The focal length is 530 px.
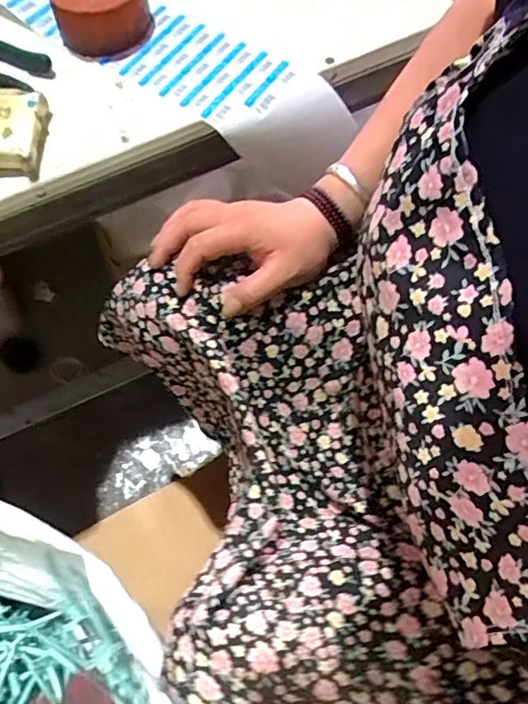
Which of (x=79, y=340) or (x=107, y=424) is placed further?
(x=79, y=340)

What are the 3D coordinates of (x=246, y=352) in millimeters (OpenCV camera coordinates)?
(-17, 3, 455)

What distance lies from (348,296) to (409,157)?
0.164 meters

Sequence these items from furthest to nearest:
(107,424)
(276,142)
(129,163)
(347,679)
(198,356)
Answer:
(107,424) > (276,142) > (129,163) > (198,356) > (347,679)

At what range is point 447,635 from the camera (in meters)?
0.337

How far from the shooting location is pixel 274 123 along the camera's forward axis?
0.587 metres

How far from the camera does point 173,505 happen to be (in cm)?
82.1

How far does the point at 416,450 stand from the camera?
270 mm

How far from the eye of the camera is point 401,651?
1.082 feet

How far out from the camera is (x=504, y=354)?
0.776 ft

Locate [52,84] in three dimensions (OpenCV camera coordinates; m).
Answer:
(-0.225, -0.276, 0.580)

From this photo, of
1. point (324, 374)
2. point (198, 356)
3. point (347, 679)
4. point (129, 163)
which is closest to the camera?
point (347, 679)

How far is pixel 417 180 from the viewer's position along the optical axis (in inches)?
10.96

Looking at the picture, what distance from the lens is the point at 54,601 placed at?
0.554 metres

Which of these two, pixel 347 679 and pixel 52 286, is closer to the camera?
pixel 347 679

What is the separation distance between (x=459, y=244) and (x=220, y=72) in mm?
422

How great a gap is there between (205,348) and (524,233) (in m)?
0.232

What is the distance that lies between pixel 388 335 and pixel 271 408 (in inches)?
7.71

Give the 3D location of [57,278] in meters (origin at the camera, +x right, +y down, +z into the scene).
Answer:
(-0.457, -0.156, 1.152)

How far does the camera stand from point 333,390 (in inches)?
18.74

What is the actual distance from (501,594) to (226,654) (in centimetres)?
17.7

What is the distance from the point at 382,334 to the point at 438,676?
221mm

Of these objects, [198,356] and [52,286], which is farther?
[52,286]
